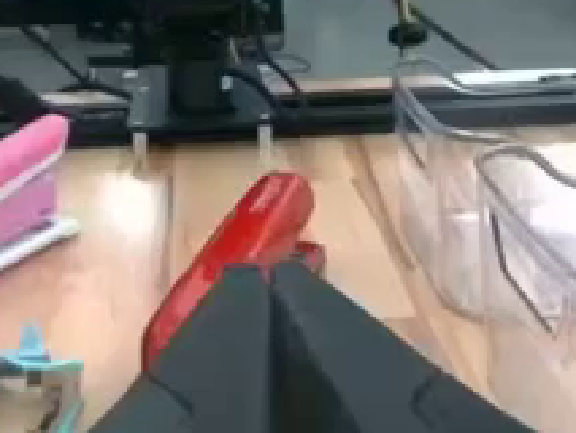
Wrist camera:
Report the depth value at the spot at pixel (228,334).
Around 3.3 inches.
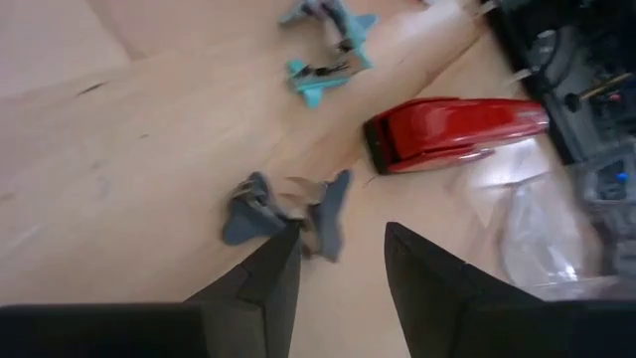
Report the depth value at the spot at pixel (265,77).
Around 6.9 inches.
